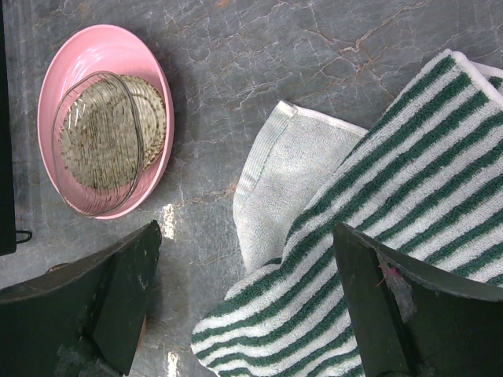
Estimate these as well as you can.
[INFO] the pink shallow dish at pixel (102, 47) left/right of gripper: left
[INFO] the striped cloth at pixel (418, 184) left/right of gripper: right
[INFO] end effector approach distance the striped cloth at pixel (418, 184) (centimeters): 5.5
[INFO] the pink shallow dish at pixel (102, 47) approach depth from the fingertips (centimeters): 24.7
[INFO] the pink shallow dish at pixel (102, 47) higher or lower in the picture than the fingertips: higher
